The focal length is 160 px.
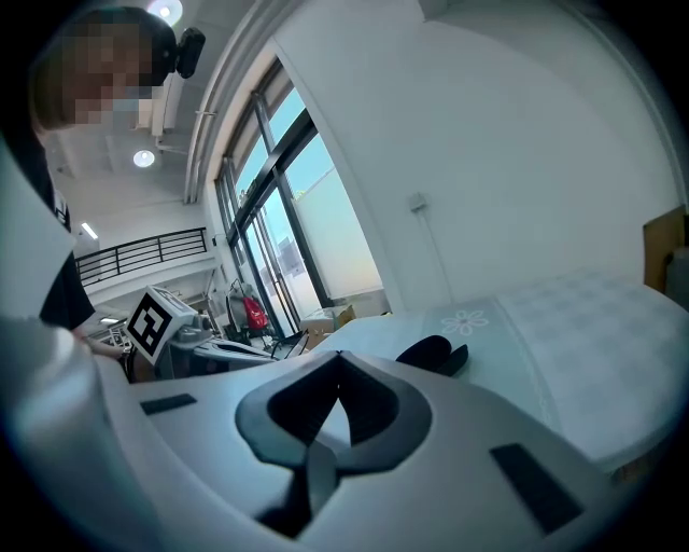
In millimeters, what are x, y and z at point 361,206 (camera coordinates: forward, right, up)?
(954, 104, 414)

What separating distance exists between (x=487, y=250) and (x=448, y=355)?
613mm

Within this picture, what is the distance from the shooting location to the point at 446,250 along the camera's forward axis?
2.478ft

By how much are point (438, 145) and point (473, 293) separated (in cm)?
78.0

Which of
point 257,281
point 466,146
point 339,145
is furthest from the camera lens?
point 257,281

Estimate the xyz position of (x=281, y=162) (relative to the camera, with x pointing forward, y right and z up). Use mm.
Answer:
(1631, -738, 1314)

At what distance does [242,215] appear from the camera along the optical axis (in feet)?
7.89

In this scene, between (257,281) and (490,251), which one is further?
(257,281)

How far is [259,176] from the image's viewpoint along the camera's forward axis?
1.85m

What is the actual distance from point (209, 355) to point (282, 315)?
2.67m

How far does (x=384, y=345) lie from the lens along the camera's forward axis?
515 millimetres

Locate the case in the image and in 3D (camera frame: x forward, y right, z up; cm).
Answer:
(433, 353), at (34.4, 21.6, -19.2)

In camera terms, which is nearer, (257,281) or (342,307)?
(342,307)

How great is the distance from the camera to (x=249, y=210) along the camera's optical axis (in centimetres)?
229.5

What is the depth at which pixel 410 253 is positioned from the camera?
34.47 inches

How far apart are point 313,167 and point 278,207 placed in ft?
2.44

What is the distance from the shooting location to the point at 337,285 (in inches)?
67.34

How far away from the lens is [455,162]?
1.982 feet
